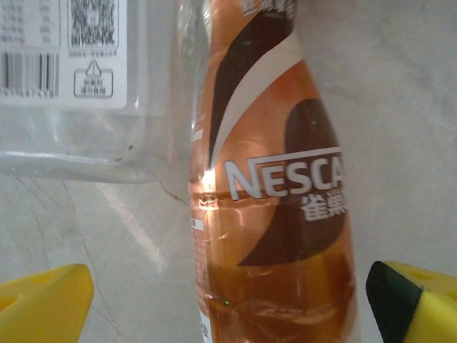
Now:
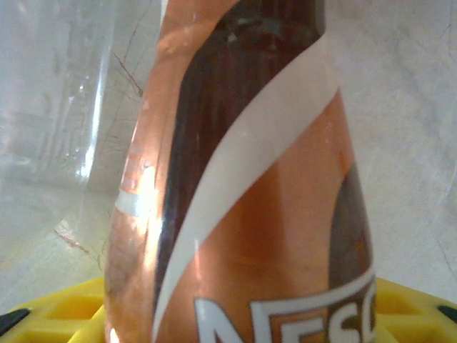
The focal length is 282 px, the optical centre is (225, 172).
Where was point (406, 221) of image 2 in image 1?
[421, 163]
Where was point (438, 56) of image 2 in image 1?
[417, 31]
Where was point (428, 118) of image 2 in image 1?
[420, 78]
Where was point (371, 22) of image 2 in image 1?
[357, 20]
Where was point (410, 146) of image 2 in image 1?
[409, 102]
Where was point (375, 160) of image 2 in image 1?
[381, 116]
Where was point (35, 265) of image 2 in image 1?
[153, 212]
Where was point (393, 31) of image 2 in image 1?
[375, 22]
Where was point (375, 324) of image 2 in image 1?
on the gripper
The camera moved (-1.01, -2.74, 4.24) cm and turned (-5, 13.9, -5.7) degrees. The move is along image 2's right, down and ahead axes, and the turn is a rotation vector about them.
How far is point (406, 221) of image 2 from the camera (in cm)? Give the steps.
Same point in image 1: (421, 163)
Lens distortion: small
With the camera's turn undone = (421, 163) rotated by (5, -13.9, 5.7) degrees = (334, 155)
Shift in x = 334 - 406 = -72 px
Pixels from centre = 334 - 225 = 109 px
Depth = (focal length · move right - pixels from centre · move ahead) / shift = (282 · (-1.01) - 109 · 4.24) / (-72) = (-284.82 - 462.16) / (-72) = -746.98 / (-72) = 10.4 cm
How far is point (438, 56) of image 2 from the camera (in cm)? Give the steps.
Same point in image 1: (417, 31)
Lens distortion: small
With the camera's turn undone = (417, 31) rotated by (5, -13.9, 5.7) degrees = (348, 35)
Shift in x = 348 - 438 = -90 px
Pixels from centre = 348 - 225 = 123 px
Depth = (focal length · move right - pixels from centre · move ahead) / shift = (282 · (-1.01) - 123 · 4.24) / (-90) = (-284.82 - 521.52) / (-90) = -806.34 / (-90) = 9.0 cm
